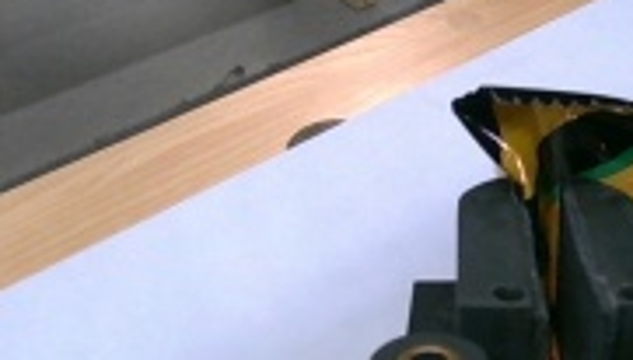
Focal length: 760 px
deeper object, the spot at pixel (386, 228) vs the spot at pixel (508, 249) = spot at pixel (386, 228)
the spot at pixel (526, 232) distance from lens (cm) = 9.3
the spot at pixel (127, 57) depth (cm) = 167.7
the spot at pixel (627, 218) z-depth (cm) = 9.3
Euclidean distance the spot at pixel (627, 218) to the spot at pixel (624, 323) (cm) = 2.4
the spot at pixel (575, 270)–the spot at pixel (508, 249) distance (cm) = 0.9
viewer distance to the spot at pixel (624, 323) (cm) = 7.3
distance from camera to the spot at pixel (575, 270) (cm) = 8.8
